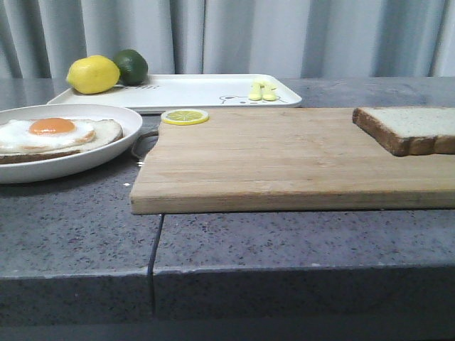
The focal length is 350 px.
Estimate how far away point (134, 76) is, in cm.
65.6
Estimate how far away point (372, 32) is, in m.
0.780
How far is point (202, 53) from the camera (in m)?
0.773
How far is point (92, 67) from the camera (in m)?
0.587
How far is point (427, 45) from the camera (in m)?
0.785
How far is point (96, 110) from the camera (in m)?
0.441
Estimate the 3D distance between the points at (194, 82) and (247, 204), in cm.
52.4
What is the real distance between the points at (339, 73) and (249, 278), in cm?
75.5
